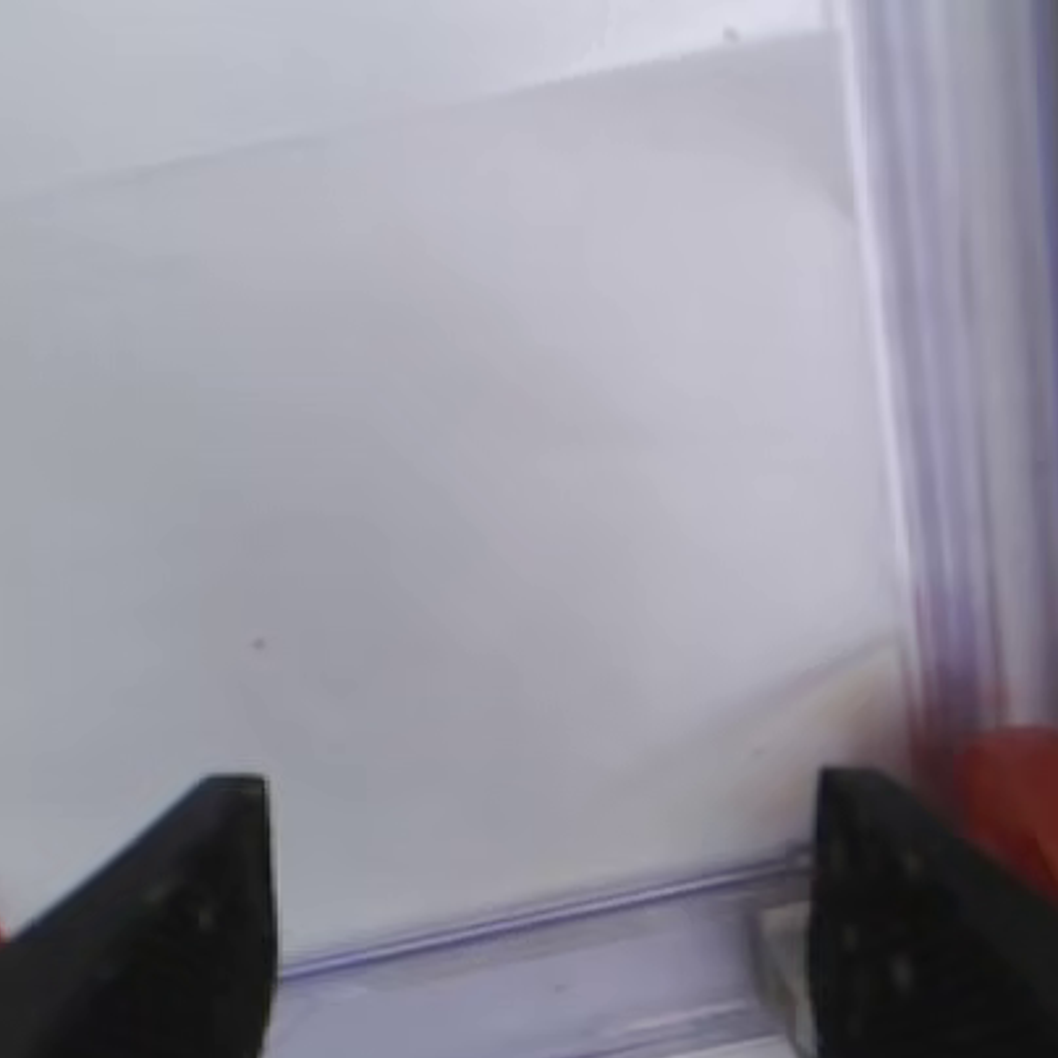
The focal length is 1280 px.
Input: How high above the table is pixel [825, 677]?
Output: Approximately 0.0 centimeters
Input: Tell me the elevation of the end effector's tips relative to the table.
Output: Approximately 7.9 centimeters
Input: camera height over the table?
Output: Approximately 18.0 centimeters
